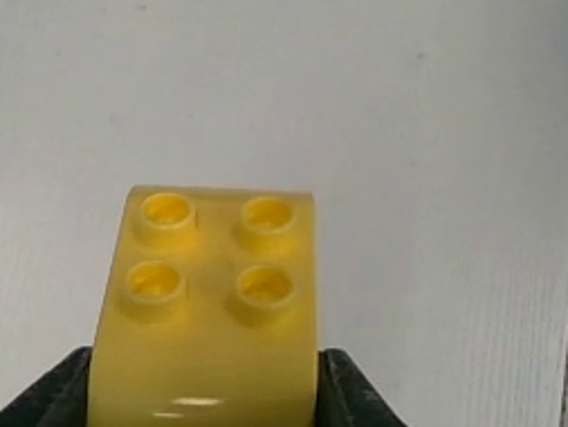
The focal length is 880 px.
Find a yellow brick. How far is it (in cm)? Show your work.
Pixel: (203, 367)
Endpoints: (94, 348), (314, 356)
Size in the image = √((314 − 94)² + (356 − 348)²) = 220 px
Actual size ≈ 3.0 cm
Depth = focal length × actual size / size in the image = 880 × 3.0 / 220 = 12.0 cm
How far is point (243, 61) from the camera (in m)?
0.370
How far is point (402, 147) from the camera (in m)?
0.384
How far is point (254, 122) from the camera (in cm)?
36.4
